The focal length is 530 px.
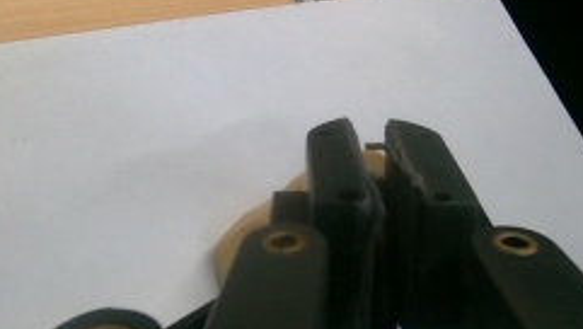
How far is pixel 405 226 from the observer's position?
9.1cm

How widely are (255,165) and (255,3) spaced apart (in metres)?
0.148

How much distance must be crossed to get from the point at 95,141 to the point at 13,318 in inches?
3.57

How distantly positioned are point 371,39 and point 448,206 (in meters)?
0.355

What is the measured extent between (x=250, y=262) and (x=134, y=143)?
21.4cm

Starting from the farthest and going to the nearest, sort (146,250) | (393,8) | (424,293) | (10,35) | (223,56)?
(393,8) > (223,56) > (10,35) > (146,250) > (424,293)

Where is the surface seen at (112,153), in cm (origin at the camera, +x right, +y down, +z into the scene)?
(-8.7, -0.5, 26.6)

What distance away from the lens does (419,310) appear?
8.6cm

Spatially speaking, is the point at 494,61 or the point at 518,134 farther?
the point at 494,61

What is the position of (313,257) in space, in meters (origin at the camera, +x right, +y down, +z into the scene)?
(0.003, 0.014, 0.076)

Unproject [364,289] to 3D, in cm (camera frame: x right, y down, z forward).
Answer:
(1.3, 2.2, 8.8)

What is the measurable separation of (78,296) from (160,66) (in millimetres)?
137

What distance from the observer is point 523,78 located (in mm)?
531

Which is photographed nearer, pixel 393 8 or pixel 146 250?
pixel 146 250

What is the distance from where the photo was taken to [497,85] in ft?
1.622

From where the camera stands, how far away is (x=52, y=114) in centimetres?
26.0

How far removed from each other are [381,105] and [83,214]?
0.227 meters

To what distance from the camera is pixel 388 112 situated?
0.392 m

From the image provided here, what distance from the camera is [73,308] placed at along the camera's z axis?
8.82 inches

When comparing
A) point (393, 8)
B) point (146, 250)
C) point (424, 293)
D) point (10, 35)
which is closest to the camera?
point (424, 293)

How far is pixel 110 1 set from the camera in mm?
331

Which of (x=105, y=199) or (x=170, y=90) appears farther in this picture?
(x=170, y=90)

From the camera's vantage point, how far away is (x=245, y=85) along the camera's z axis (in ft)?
1.084
